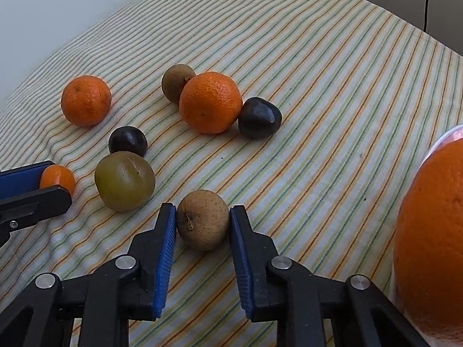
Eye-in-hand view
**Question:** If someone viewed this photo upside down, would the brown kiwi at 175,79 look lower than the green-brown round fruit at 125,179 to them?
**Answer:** yes

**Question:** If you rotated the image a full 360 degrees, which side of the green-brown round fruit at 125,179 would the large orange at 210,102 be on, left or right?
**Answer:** right

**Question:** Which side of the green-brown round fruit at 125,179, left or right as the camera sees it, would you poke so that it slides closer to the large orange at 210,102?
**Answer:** left

